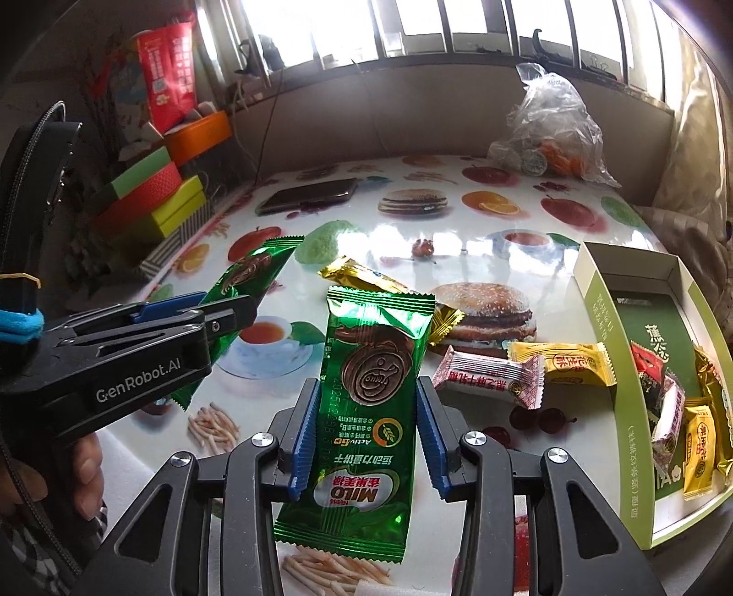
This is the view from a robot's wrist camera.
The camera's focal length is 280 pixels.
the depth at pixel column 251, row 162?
About 22.9 inches

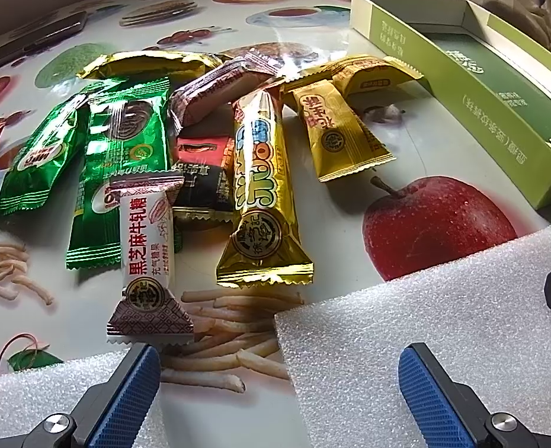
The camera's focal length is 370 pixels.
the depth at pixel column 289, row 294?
About 5.5 inches

